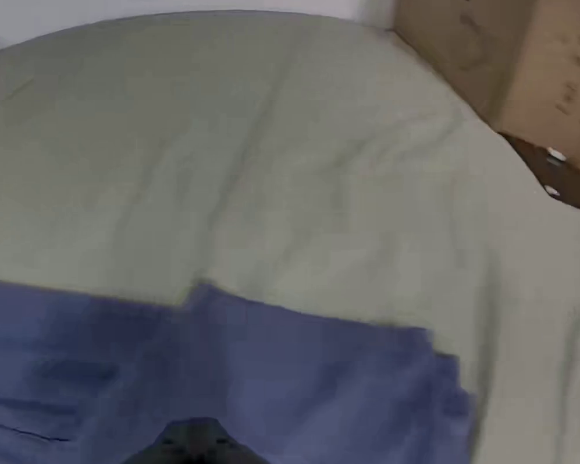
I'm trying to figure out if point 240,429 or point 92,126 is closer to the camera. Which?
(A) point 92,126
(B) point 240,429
B
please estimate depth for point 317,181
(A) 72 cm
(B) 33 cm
B
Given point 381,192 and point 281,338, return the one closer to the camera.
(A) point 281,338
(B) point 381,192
A
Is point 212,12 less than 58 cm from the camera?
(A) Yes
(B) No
B
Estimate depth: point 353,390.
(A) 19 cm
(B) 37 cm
A
